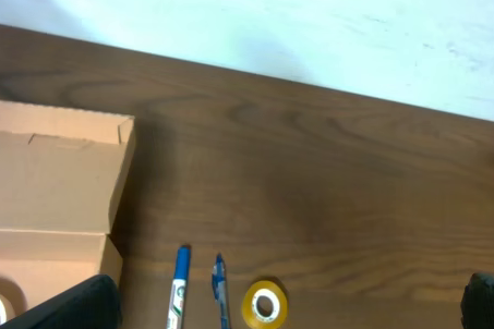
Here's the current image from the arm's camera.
Which side should the gripper move toward to increase its distance from the box at (37, 158)? Answer: right
For the yellow tape roll at (263, 323) to end up at the box at (37, 158), does it shift right or left? Answer: left
Ignoring horizontal offset, is the box at (37, 158) down or up from the yellow tape roll at (263, 323) in the frame? Answer: up
